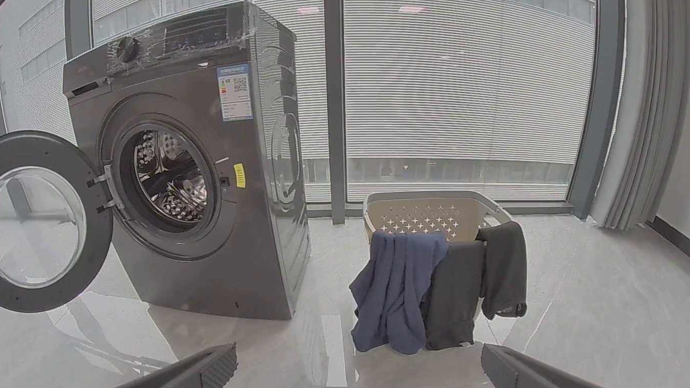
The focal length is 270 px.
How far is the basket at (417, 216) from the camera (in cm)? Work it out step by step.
Actual size: about 41.4 cm
Edge pixels: (363, 218), (508, 214)
Apparent size = sqrt((508 - 363)^2 + (218 - 214)^2) = 145 px
Depth = focal length * actual size / apparent size = 270 * 41.4 / 145 = 77.1 cm
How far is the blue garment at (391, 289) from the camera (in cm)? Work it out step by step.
Actual size: about 16.1 cm
Edge pixels: (353, 280), (422, 296)
Apparent size = sqrt((422 - 353)^2 + (296 - 280)^2) = 71 px
Depth = focal length * actual size / apparent size = 270 * 16.1 / 71 = 61.2 cm
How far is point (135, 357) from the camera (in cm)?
59.9
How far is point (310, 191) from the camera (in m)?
1.398
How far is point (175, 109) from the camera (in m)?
0.487
